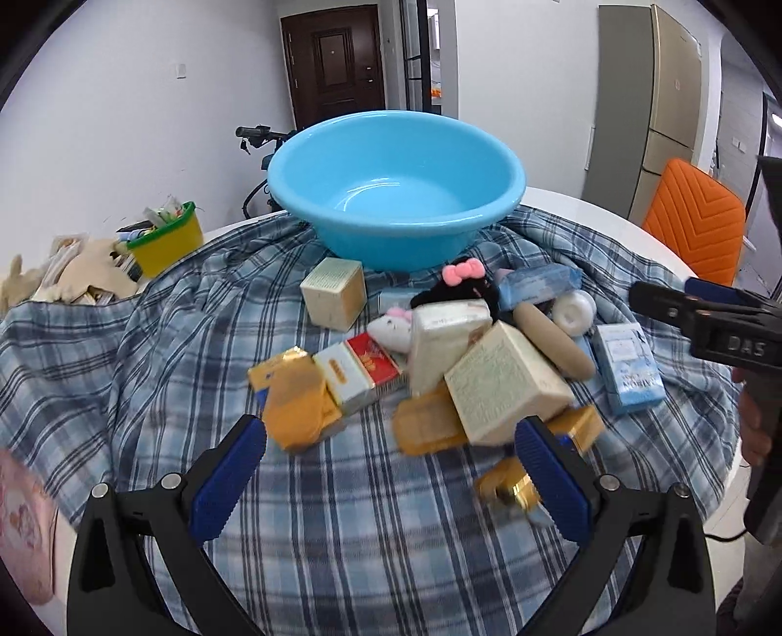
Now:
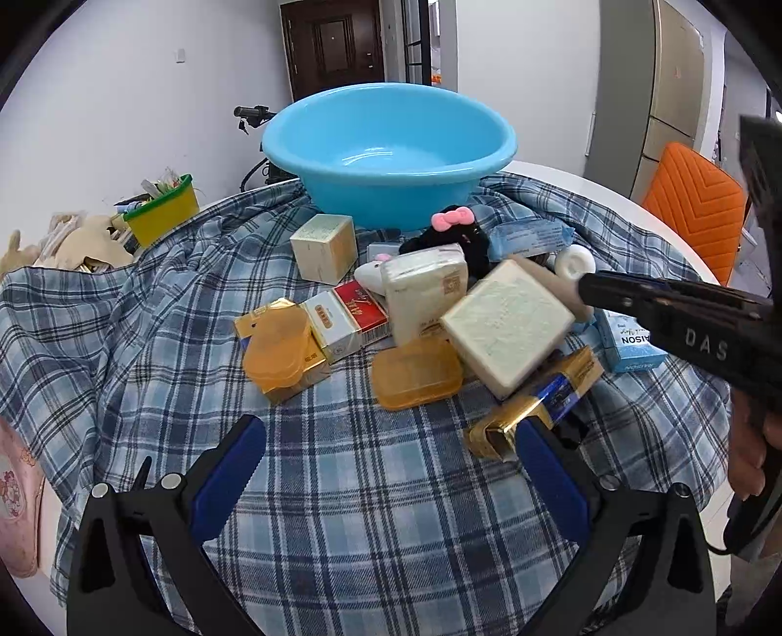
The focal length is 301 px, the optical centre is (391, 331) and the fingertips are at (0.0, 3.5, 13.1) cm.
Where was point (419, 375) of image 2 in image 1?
[435, 425]
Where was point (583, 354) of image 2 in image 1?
[587, 412]
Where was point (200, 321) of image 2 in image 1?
[212, 367]
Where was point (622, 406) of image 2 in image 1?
[621, 451]
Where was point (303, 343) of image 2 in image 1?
[320, 400]
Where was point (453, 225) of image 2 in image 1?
[464, 279]
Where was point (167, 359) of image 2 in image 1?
[181, 406]
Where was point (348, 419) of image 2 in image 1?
[366, 470]
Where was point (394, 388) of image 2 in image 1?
[412, 437]
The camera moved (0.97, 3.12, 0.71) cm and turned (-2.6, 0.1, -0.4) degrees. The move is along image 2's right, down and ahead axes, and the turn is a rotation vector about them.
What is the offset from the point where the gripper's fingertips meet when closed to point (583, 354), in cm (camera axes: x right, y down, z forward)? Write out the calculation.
In image 1: (587, 412)
Lens distortion: too large to triangulate
Depth ≈ 15.4 cm
Right of the camera ≈ 11.6 cm
Down from the camera ≈ 1.4 cm
Offset = (right, down, depth) - fingertips = (11.6, 1.4, 15.4) - (0.0, 3.5, 13.1) = (11.6, -2.1, 2.3) cm
Between the fingers? no
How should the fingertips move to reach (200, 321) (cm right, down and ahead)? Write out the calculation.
In image 1: (212, 367)
Lens distortion: too large to triangulate
Depth ≈ 24.7 cm
Right of the camera ≈ -18.3 cm
Down from the camera ≈ -0.9 cm
Offset = (right, down, depth) - fingertips = (-18.3, -0.9, 24.7) - (0.0, 3.5, 13.1) = (-18.3, -4.4, 11.6) cm
Between the fingers? no
